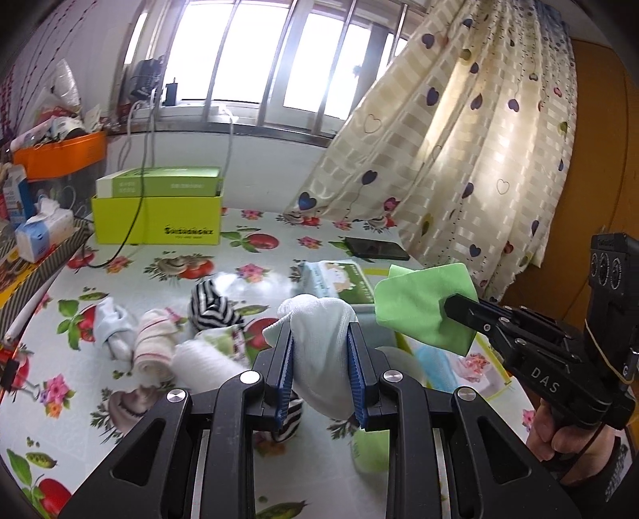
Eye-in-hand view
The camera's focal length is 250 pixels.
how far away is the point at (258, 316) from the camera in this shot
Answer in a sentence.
The camera is separated from the point at (258, 316) by 315 mm.
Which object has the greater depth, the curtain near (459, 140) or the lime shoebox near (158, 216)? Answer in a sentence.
Between the curtain near (459, 140) and the lime shoebox near (158, 216), the one lying at greater depth is the curtain.
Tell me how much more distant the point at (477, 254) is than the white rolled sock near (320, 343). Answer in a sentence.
The depth gap between the white rolled sock near (320, 343) and the farther point at (477, 254) is 665 mm.
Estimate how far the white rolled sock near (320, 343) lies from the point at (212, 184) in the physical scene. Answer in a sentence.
The real-world distance between the point at (212, 184) and the white rolled sock near (320, 343) is approximately 370 mm.
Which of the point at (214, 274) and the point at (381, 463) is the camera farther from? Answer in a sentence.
Measured from the camera, the farther of the point at (214, 274) and the point at (381, 463) is the point at (214, 274).
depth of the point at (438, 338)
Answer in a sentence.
The image puts the point at (438, 338) at a depth of 168 mm.
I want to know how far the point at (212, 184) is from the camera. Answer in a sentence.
In this image, the depth of the point at (212, 184) is roughly 377 mm.
